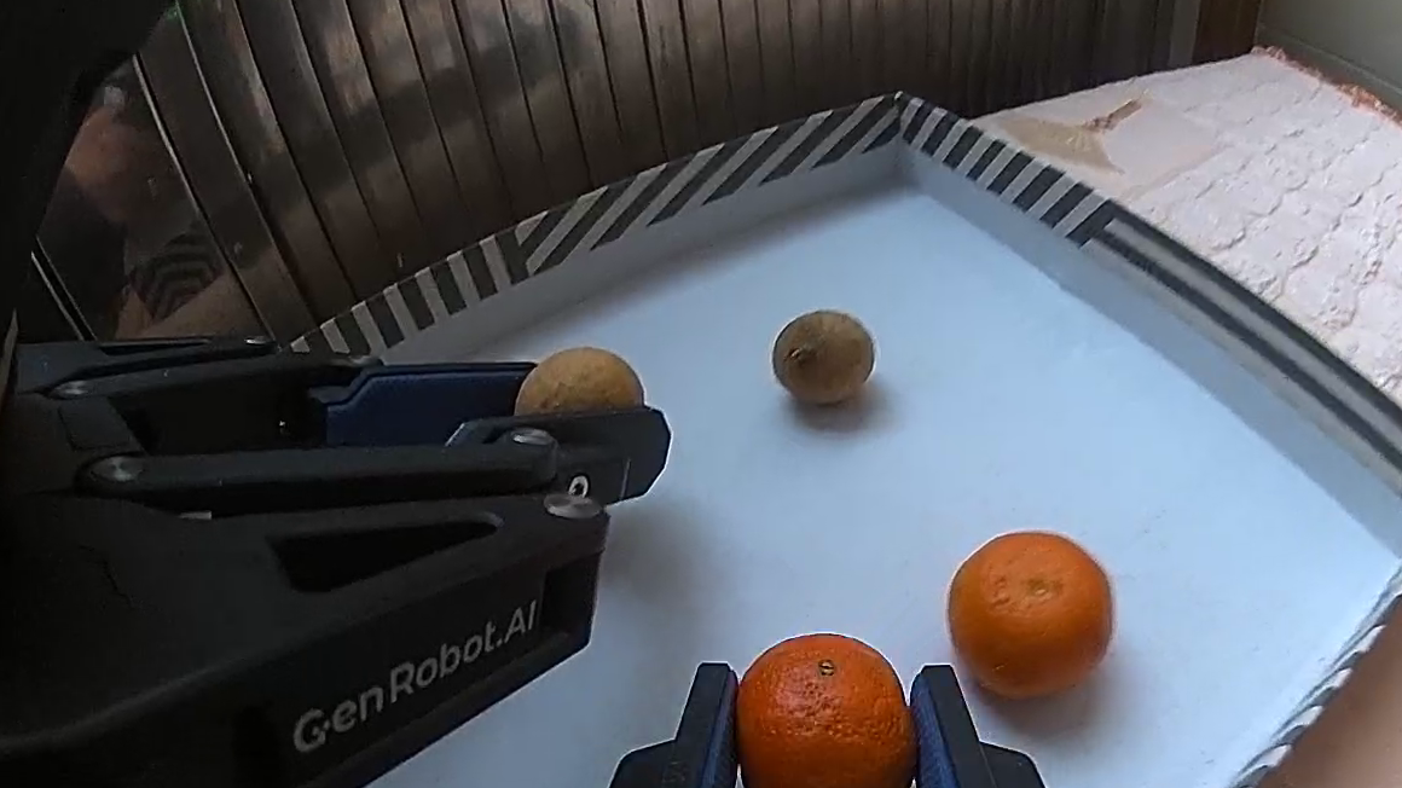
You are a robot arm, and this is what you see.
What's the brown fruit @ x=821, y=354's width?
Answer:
About 2.5 centimeters.
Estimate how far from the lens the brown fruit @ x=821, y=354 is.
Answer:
About 17.9 centimeters.
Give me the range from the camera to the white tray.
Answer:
About 19.5 centimeters.
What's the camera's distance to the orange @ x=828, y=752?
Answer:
About 10.2 centimeters.
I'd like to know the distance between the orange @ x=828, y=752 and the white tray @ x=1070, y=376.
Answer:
About 13.5 centimeters.
